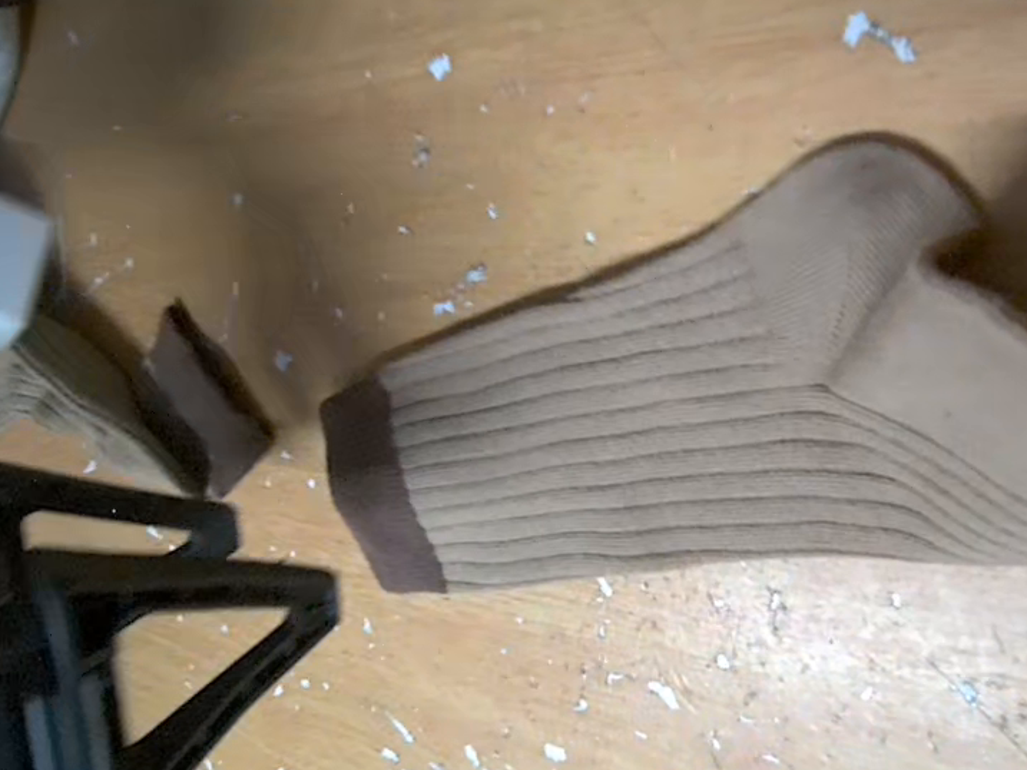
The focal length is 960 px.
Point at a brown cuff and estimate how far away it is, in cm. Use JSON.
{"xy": [374, 504], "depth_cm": 30.8}
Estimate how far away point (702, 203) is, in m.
0.23
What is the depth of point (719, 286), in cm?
22.7
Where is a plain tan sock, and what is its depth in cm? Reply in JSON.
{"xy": [775, 391], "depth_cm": 22.4}
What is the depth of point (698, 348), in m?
0.23
